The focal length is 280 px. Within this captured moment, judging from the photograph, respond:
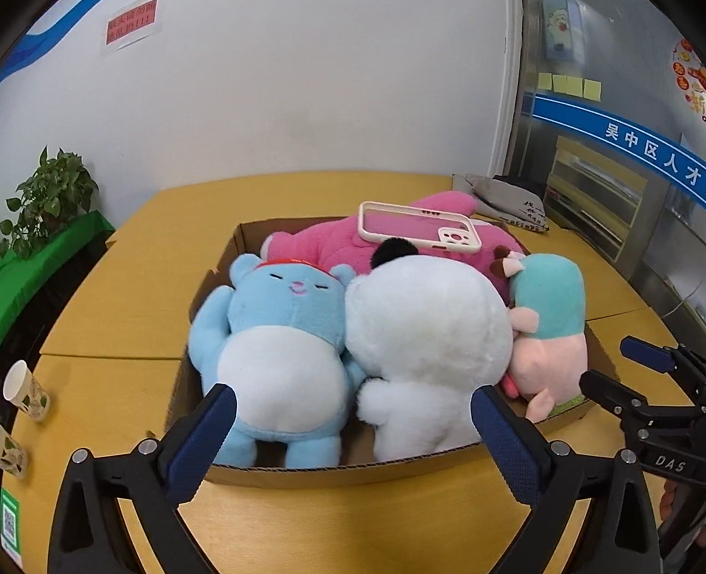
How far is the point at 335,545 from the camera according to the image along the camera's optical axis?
0.524ft

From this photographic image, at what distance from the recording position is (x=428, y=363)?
0.19 meters

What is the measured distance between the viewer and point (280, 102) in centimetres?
77.5

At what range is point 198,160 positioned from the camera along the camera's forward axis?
2.742 feet

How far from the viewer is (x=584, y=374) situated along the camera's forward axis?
131 millimetres

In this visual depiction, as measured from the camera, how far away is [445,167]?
100.2 centimetres

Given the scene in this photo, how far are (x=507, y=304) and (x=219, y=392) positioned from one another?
0.972 feet

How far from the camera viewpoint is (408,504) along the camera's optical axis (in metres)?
0.19

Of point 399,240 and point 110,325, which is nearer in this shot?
point 399,240

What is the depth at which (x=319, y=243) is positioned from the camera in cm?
35.2

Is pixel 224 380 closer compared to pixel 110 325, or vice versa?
pixel 224 380

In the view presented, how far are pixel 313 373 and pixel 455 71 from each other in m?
1.09

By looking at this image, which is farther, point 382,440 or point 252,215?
point 252,215

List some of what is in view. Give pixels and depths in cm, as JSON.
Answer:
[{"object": "cardboard box", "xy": [321, 475], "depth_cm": 16.4}, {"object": "yellow wooden bench", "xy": [127, 299], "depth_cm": 37.6}]

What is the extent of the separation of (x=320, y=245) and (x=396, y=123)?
769 millimetres

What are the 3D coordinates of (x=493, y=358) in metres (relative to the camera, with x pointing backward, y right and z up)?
(-0.200, 0.111, -0.055)

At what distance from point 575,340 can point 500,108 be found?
1.06 m

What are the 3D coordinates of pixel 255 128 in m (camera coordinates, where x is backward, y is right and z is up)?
(-0.814, -0.327, 0.541)
